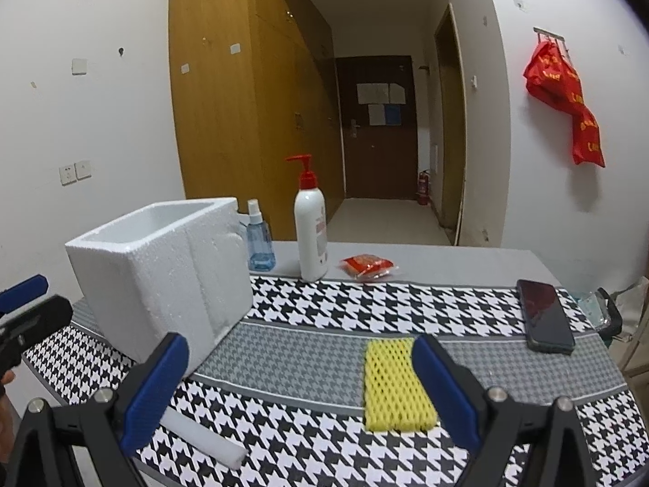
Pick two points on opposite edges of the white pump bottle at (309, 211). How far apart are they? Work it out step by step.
Physical size: about 19.9 cm
Edge pixels: (303, 154), (317, 280)
Size in pixels = sqrt((317 - 303)^2 + (280 - 154)^2) = 127 px
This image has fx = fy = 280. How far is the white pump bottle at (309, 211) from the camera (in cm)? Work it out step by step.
Distance = focal length * physical size / size in pixels = 280 * 19.9 / 127 = 43.9 cm
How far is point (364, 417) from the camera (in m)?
0.220
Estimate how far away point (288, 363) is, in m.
0.295
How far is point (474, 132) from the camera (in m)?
1.420
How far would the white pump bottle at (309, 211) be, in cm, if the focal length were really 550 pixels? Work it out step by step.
Distance = focal length * physical size / size in pixels = 550 * 19.9 / 127 = 86.2 cm
